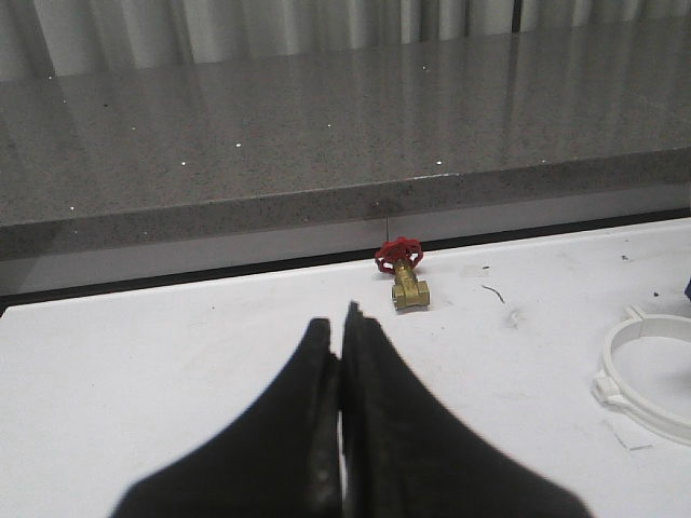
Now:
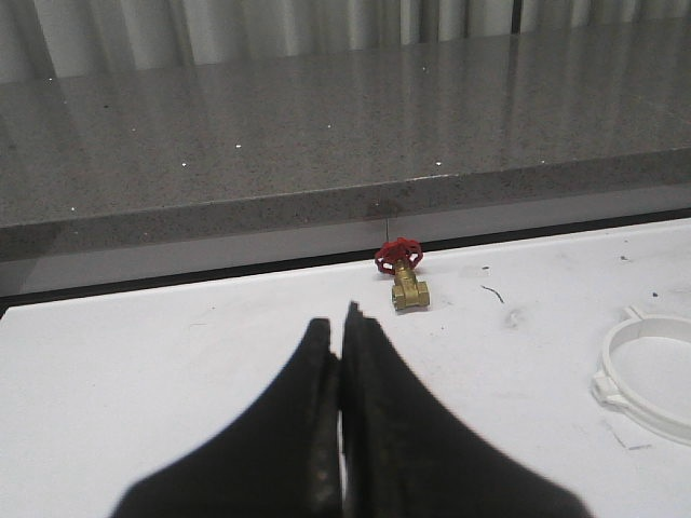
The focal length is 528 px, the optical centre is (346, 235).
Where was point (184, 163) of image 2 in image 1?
[183, 162]
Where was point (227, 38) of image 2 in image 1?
[227, 37]
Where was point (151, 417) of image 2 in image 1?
[151, 417]
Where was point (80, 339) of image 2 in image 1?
[79, 338]
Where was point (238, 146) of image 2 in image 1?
[237, 145]
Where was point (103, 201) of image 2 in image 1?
[102, 200]
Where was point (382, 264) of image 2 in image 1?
[382, 264]
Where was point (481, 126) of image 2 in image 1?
[481, 125]
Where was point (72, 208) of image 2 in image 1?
[72, 207]
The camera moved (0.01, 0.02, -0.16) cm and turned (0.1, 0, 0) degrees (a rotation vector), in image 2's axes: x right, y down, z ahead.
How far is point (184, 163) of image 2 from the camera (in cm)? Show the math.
Same point in image 1: (183, 162)
Lens distortion: small
Without the rotation = (183, 162) rotated by (-0.1, 0, 0) degrees = (183, 163)
Parallax in x = 183 - 184 = -1 px, too small to triangulate
Depth ~ 64.3 cm
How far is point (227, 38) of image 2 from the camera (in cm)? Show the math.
Same point in image 1: (227, 37)
Lens distortion: small
Without the rotation = (227, 37) rotated by (-0.1, 0, 0) degrees = (227, 38)
Parallax in x = 227 - 227 = 0 px, too small to triangulate
Depth ~ 104.9 cm
